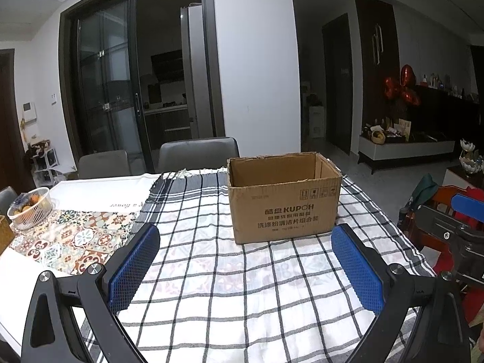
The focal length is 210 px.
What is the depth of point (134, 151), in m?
1.698
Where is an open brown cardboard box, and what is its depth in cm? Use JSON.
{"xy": [283, 198], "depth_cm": 39.5}
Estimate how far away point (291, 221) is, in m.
0.421
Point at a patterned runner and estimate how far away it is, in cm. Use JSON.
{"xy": [75, 235], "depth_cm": 45.5}
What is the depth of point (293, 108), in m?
1.519
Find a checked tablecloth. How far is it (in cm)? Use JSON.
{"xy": [234, 278], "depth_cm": 35.5}
